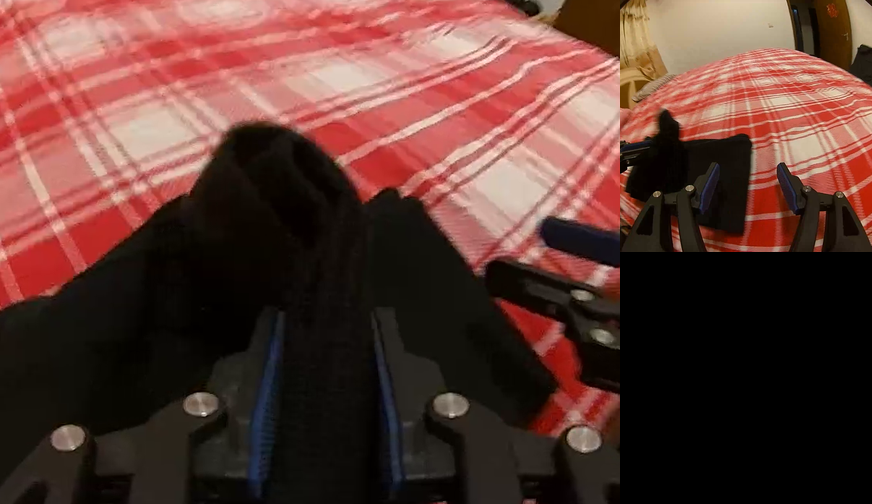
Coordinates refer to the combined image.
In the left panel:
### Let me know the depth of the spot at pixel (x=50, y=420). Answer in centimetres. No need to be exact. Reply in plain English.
In this image, the depth of the spot at pixel (x=50, y=420) is roughly 14 centimeters.

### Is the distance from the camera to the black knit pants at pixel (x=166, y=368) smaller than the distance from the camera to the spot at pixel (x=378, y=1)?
Yes

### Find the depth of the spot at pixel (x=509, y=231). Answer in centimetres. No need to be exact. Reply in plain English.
The camera sees the spot at pixel (x=509, y=231) at a depth of 25 centimeters.

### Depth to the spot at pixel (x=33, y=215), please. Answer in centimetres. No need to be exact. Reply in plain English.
The spot at pixel (x=33, y=215) appears at a camera distance of 22 centimeters.

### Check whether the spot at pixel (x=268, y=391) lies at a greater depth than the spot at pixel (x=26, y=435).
No

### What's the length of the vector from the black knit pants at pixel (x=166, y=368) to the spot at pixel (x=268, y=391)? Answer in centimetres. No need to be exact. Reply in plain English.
A straight line from the black knit pants at pixel (x=166, y=368) to the spot at pixel (x=268, y=391) would be 9 centimeters long.

